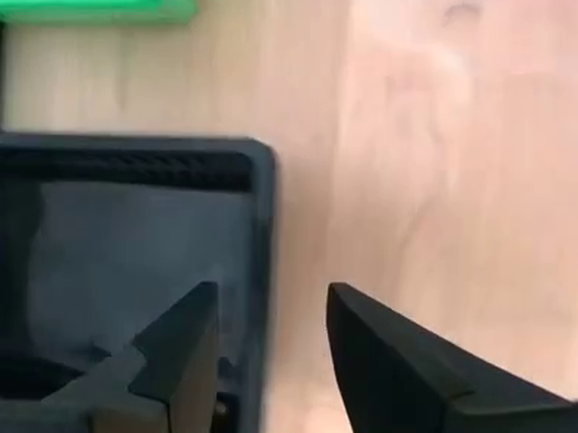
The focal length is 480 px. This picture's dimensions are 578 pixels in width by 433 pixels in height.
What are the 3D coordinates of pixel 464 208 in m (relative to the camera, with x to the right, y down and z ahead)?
(0.063, -0.003, 0.182)

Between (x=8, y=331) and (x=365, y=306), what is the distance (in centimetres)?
18.1

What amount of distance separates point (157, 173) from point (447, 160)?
0.10 meters

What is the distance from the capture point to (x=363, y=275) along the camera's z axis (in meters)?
0.19

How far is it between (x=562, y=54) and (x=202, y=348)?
0.541 ft

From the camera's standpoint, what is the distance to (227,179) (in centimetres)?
16.5

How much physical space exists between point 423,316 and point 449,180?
0.05 m

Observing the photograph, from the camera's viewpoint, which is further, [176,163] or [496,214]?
[496,214]

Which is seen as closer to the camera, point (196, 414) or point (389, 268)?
point (196, 414)

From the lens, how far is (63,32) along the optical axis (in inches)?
7.75

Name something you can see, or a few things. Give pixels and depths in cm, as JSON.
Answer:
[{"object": "black basket", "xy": [53, 265], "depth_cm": 19.5}]

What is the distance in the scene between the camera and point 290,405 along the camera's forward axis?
0.19 meters

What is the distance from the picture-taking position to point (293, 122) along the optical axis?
18.8cm

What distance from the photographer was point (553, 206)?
0.584ft

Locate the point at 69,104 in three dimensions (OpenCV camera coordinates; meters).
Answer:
(-0.096, -0.049, 0.198)

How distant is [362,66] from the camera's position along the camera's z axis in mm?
183

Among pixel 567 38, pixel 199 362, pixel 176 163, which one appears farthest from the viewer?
pixel 567 38

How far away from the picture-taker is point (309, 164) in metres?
0.19
